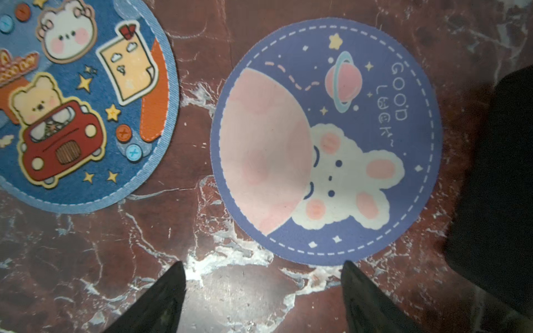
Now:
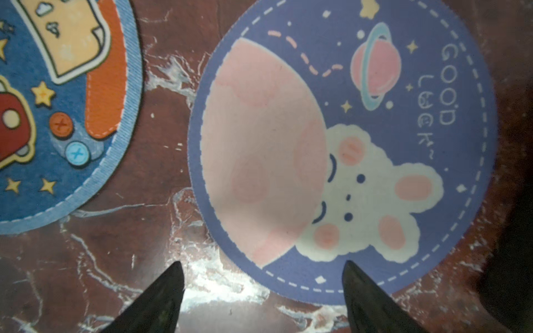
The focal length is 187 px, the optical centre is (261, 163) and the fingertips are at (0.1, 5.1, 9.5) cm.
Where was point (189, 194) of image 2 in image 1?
[211, 180]
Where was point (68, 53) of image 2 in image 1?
[130, 85]
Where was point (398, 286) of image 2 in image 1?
[375, 249]
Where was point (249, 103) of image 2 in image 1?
[253, 112]
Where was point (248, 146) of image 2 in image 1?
[253, 142]
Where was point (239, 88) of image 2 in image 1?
[246, 102]
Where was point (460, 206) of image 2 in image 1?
[420, 182]
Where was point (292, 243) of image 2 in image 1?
[289, 215]
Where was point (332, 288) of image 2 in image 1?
[323, 252]
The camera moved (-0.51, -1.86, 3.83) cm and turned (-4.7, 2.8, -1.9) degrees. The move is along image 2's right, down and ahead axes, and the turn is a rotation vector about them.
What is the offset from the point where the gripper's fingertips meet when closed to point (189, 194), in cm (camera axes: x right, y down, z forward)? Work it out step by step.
In image 1: (211, 180)
Lens distortion: small
With the camera's turn undone = (211, 180) rotated by (4.7, -2.8, 1.9) degrees = (201, 163)
Shift in y = 163 - 194 = -31 px
Pixels from centre = 163 - 163 = 0 px
Depth = (focal length × move down - pixels from centre × move ahead) / shift = (187 × (-1.86) - 0 × 3.83) / (-31) = (-347.82 - 0) / (-31) = -347.82 / (-31) = 11.2 cm
Right of the camera ≈ -4.3 cm
Down from the camera ≈ 1.7 cm
From the fingertips = (right, down, depth) - fingertips = (-4.3, 1.7, 11.2) - (0.1, 5.1, 9.5) = (-4.4, -3.4, 1.7) cm
Would the fingertips close on that exact spot? no
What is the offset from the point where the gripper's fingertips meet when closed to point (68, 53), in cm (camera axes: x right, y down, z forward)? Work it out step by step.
In image 1: (130, 85)
Lens distortion: small
With the camera's turn undone = (130, 85) rotated by (4.7, -2.8, 1.9) degrees = (113, 58)
Shift in x = 113 - 68 = 45 px
Pixels from centre = 113 - 261 = -148 px
Depth = (focal length × move right - pixels from centre × move ahead) / shift = (187 × (-0.51) - (-148) × 3.83) / 45 = (-95.37 - (-566.84)) / 45 = 471.47 / 45 = 10.5 cm
Right of the camera ≈ -10.9 cm
Down from the camera ≈ -5.8 cm
From the fingertips = (right, down, depth) - fingertips = (-10.9, -5.8, 10.5) - (0.1, 5.1, 9.5) = (-11.0, -10.9, 1.0) cm
Would the fingertips close on that exact spot? no
